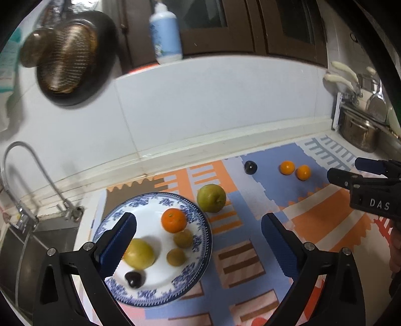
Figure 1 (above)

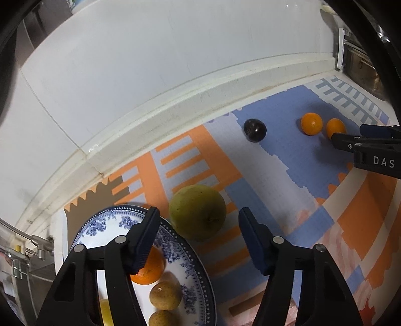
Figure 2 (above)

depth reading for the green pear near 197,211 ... 0.110 metres
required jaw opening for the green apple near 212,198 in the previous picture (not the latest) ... 0.049 metres
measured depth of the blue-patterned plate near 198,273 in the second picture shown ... 0.107 metres
